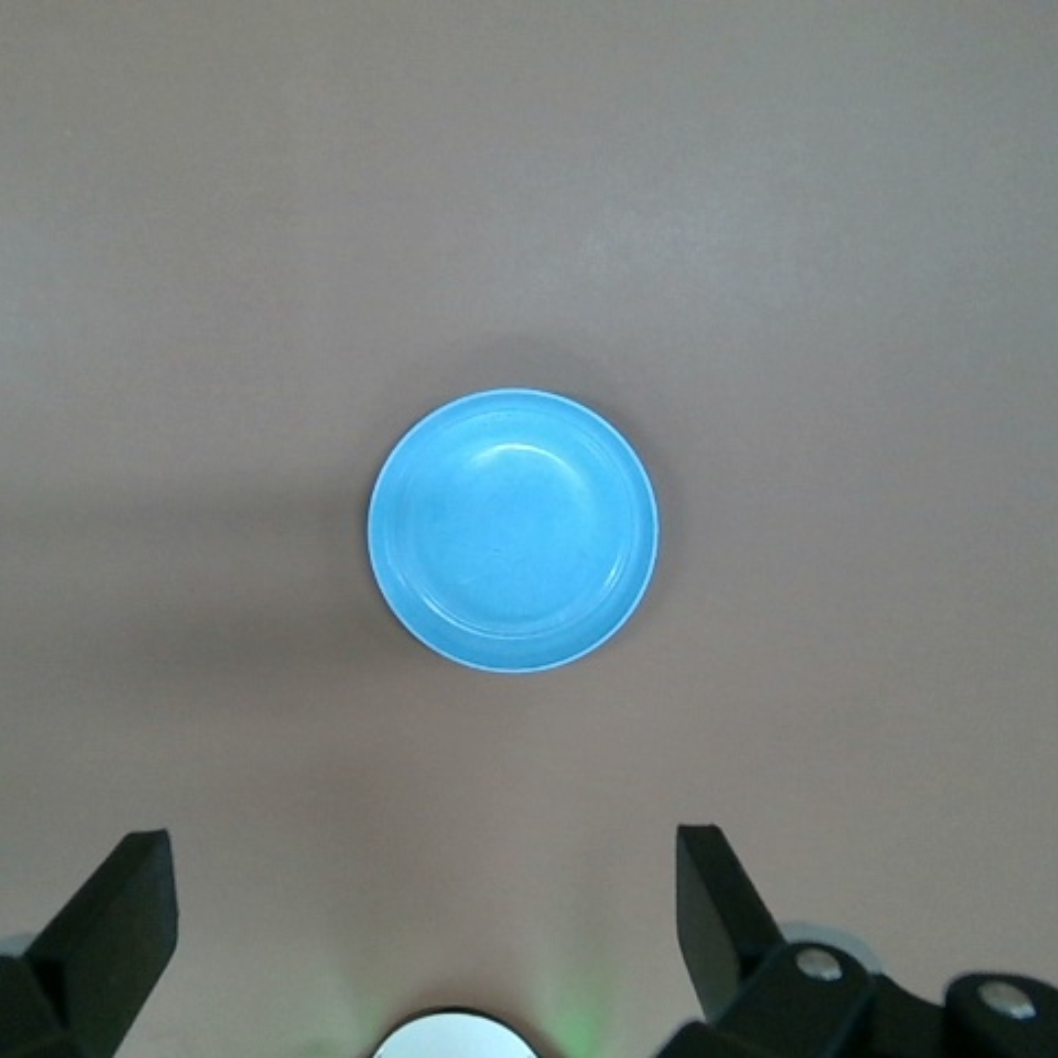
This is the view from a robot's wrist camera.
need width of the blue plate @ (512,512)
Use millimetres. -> 198
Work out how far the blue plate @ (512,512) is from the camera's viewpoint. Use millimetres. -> 601
